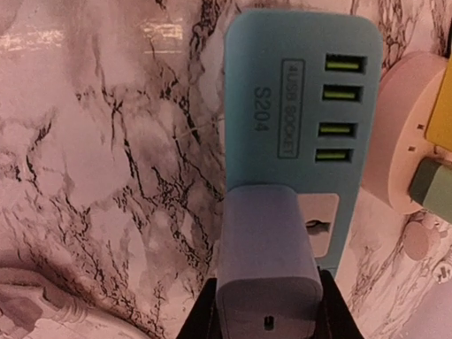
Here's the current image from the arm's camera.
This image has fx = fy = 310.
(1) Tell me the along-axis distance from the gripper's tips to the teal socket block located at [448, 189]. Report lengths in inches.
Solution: 1.9 inches
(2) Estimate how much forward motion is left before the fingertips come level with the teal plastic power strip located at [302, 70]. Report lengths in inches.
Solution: 1.0 inches
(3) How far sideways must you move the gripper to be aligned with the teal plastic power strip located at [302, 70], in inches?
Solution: right by 0.5 inches
